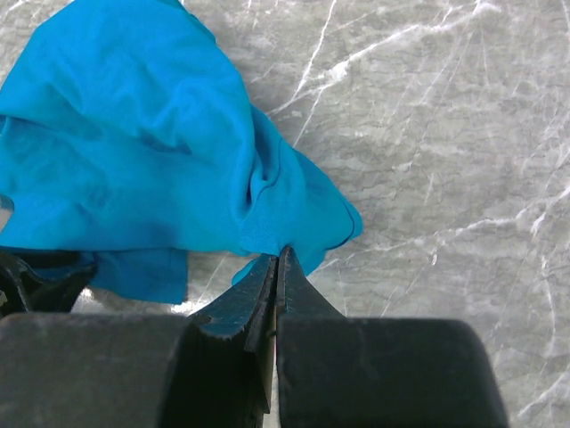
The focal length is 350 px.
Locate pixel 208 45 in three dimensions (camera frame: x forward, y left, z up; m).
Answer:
(0.252, 0.061, 0.121)

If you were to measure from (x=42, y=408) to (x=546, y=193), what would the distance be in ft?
1.18

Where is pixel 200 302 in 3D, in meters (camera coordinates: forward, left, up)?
(0.312, 0.082, -0.080)

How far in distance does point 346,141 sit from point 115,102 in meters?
0.19

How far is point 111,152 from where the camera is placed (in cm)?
29.0

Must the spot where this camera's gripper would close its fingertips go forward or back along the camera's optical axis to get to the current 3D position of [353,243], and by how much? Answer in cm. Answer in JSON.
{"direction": "forward", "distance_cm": 15.6}

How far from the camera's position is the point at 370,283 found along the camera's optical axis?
0.30m

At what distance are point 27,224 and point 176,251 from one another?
0.13 meters

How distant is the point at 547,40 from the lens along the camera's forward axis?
11.94 inches

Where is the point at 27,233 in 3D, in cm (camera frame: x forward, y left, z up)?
(30.4, 23.3, -1.8)

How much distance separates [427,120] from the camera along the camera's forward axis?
1.005 feet

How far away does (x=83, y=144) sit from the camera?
0.952ft

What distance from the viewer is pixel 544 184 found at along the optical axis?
297mm

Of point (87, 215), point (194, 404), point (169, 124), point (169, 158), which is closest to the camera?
point (194, 404)

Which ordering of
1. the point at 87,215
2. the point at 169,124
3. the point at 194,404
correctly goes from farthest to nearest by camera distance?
1. the point at 87,215
2. the point at 169,124
3. the point at 194,404

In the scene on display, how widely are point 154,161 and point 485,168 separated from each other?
283 mm

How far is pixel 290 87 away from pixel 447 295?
229 mm

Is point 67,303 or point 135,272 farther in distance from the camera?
point 135,272

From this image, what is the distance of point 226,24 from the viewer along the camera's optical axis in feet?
1.06

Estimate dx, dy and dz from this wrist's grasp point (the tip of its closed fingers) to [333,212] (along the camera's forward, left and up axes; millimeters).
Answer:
(91, -34, 19)

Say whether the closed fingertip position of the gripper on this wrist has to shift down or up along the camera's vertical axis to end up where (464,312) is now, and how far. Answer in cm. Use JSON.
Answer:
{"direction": "down", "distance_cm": 6.7}

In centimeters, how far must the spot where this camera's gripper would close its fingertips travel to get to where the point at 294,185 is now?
6.8

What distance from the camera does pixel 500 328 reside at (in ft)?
0.96

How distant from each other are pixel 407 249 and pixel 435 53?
175 mm

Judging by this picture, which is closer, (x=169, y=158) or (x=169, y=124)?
(x=169, y=124)

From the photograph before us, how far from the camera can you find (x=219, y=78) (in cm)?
24.3

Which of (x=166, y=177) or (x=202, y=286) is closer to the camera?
(x=166, y=177)
